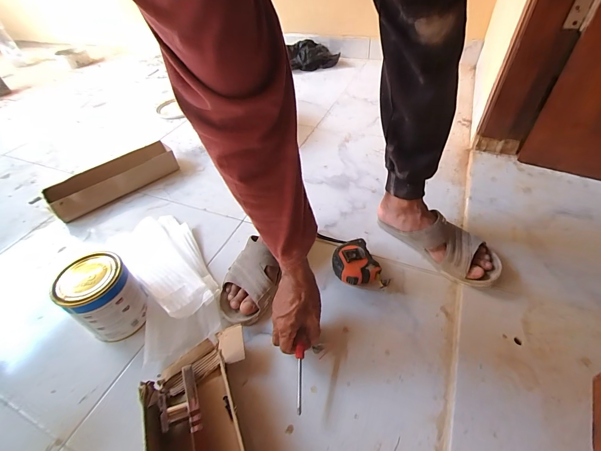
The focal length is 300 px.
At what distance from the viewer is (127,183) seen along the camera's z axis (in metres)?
0.847

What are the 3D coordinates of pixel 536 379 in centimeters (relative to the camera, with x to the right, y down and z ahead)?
(35.3, 23.0, 45.3)

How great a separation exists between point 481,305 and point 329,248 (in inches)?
11.53

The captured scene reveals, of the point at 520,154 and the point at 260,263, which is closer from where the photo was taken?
the point at 260,263

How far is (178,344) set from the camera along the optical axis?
0.526m

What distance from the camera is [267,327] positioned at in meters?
0.553

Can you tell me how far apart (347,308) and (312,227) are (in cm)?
21.8

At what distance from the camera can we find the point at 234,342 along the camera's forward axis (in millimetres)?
506

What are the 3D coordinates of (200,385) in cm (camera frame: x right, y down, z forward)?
(-15.9, 25.4, 48.1)

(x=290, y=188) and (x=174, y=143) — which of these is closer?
(x=290, y=188)

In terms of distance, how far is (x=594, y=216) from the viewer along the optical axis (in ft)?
2.170

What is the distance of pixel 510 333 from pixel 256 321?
0.430 metres

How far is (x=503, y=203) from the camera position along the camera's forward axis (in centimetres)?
70.8

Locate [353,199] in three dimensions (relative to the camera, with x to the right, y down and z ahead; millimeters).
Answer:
(142, -69, 805)

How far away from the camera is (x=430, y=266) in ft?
2.009

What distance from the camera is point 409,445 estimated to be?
1.358 feet

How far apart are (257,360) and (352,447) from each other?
0.621 ft

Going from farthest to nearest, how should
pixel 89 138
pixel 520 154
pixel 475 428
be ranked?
pixel 89 138 → pixel 520 154 → pixel 475 428

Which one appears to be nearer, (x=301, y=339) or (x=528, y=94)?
(x=301, y=339)

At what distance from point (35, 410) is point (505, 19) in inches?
67.55

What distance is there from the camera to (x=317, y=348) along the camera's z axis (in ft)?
1.633

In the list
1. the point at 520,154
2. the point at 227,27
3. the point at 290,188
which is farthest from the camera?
the point at 520,154

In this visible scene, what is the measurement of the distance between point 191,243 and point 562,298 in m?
0.743
